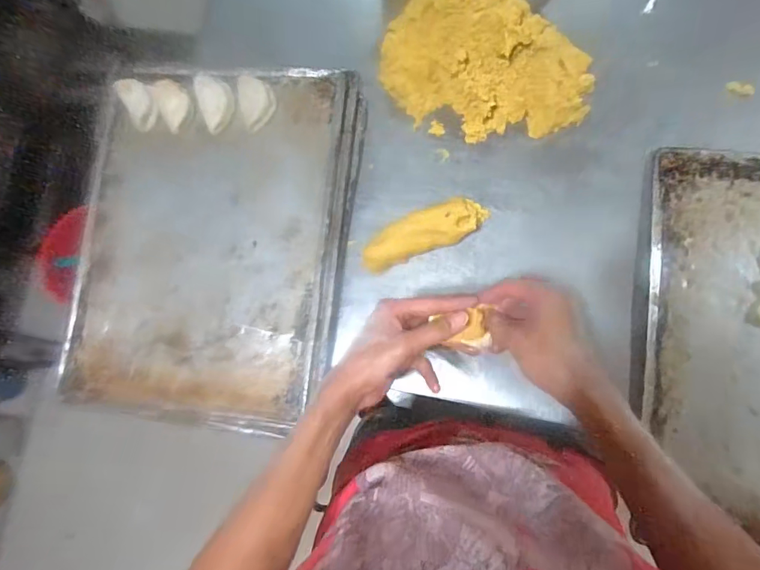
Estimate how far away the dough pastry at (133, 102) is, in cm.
60.8
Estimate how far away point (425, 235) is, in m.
0.529
